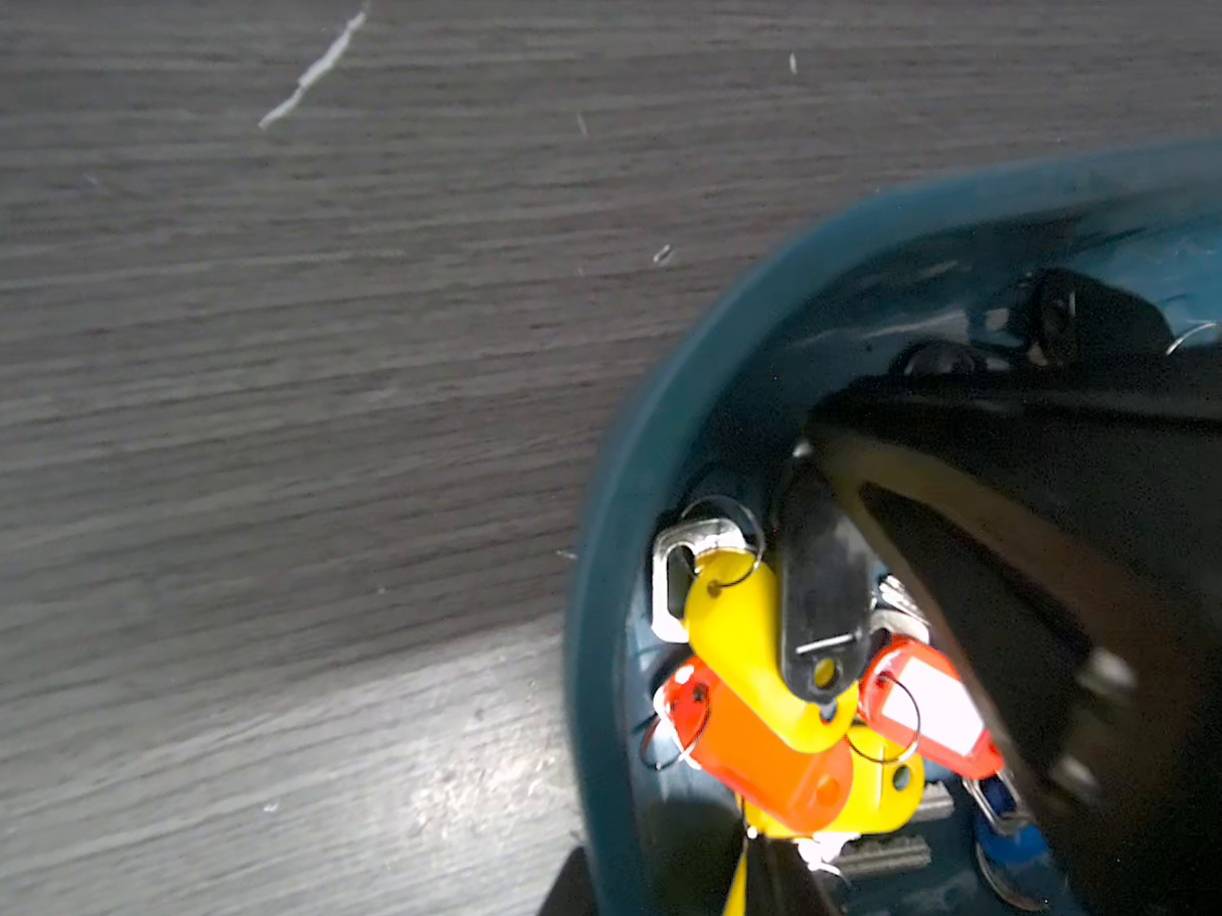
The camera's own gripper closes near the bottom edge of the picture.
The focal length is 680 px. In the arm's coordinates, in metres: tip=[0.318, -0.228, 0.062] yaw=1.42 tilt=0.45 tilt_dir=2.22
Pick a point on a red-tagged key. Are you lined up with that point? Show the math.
Red-tagged key: at (912, 686)
Going straight down, the gripper lands at: (664, 890)
Gap right in the picture: about 0.054 m
Gap up in the picture: about 0.014 m
Picture right, in the arm's axes = (cos(yaw), sin(yaw)) = (cos(1.42), sin(1.42)) = (0.150, 0.989)
Picture up, in the arm's axes = (-sin(yaw), cos(yaw)) = (-0.989, 0.150)
Move = gap right * picture right + gap up * picture up = 0.054 * (0.150, 0.989) + 0.014 * (-0.989, 0.150) = (-0.006, 0.056) m
Goal = tip + move = (0.318, -0.228) + (-0.006, 0.056) = (0.312, -0.172) m
Length of the move = sqrt((-0.006)^2 + 0.056^2) = 0.056 m
Lined up (within 0.02 m)? 0.056 >= 0.02, so no
